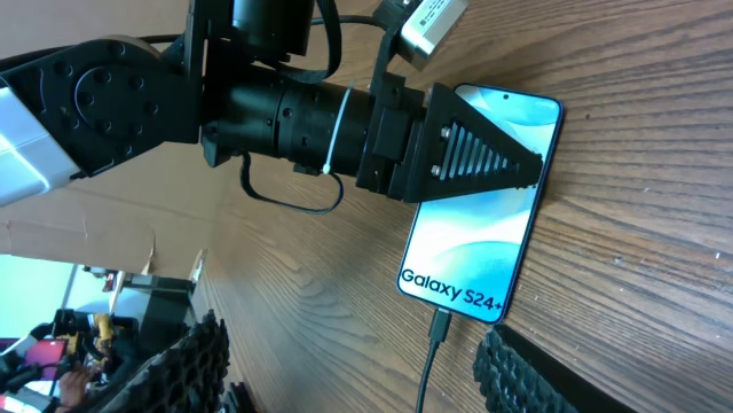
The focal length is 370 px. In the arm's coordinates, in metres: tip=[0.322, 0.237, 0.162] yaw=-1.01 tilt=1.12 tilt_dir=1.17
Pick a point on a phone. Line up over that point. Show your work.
Phone: pixel (470, 234)
Going straight down, the gripper lands at: (611, 352)
Gap right in the picture ~ -0.068 m
Gap up in the picture ~ 0.079 m
Picture right, in the arm's axes = (cos(yaw), sin(yaw)) = (cos(-1.01), sin(-1.01)) = (0.532, -0.847)
Picture up, in the arm's axes = (-sin(yaw), cos(yaw)) = (0.847, 0.532)
Move = gap right * picture right + gap up * picture up = -0.068 * (0.532, -0.847) + 0.079 * (0.847, 0.532) = (0.031, 0.100) m
Target = tip + move = (0.322, 0.237) + (0.031, 0.100) = (0.353, 0.337) m
Distance to move = sqrt(0.031**2 + 0.100**2) = 0.105 m
Already lined up (within 0.02 m)? 0.105 >= 0.02, so no
